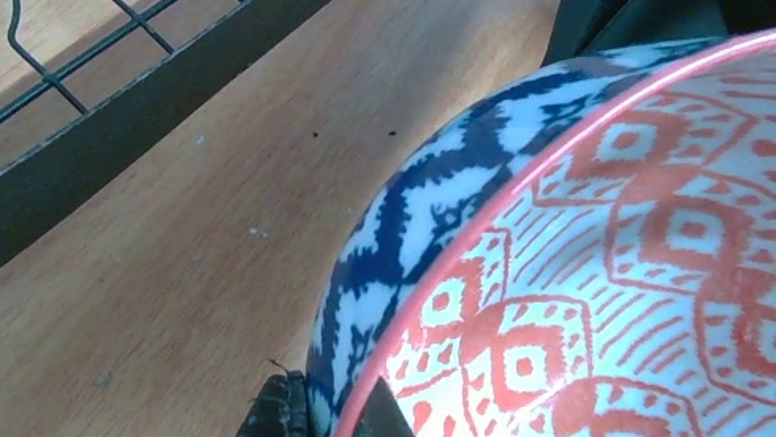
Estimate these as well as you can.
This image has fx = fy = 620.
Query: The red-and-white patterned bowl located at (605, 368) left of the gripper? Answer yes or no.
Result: no
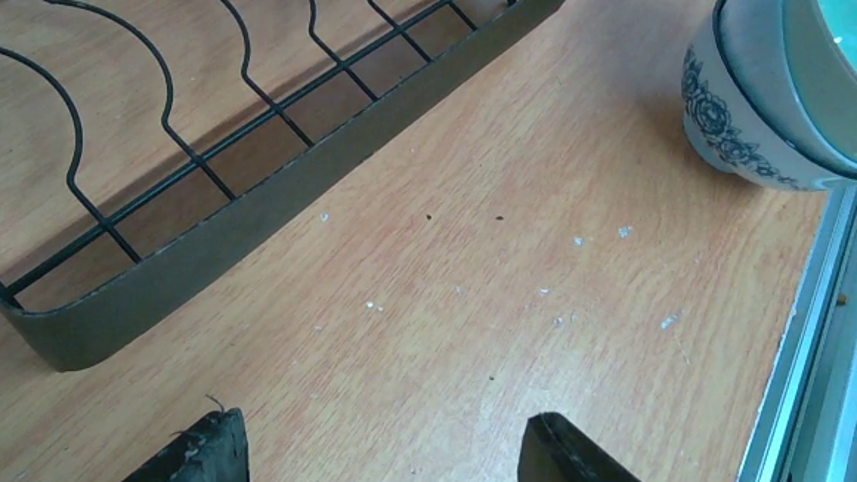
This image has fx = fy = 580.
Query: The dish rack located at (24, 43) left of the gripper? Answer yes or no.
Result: yes
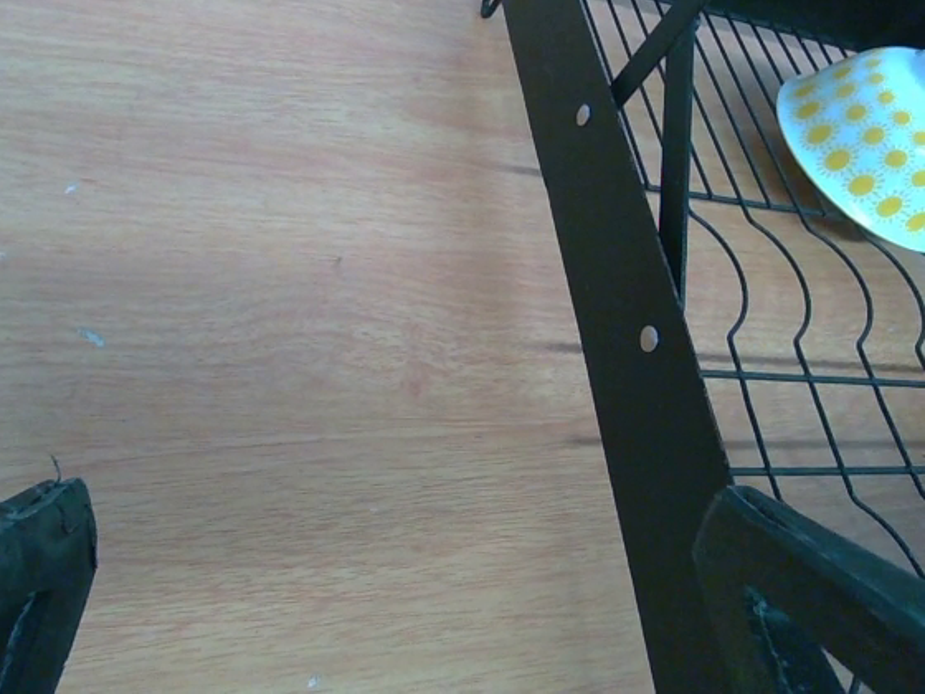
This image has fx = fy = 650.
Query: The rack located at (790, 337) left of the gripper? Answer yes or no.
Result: no
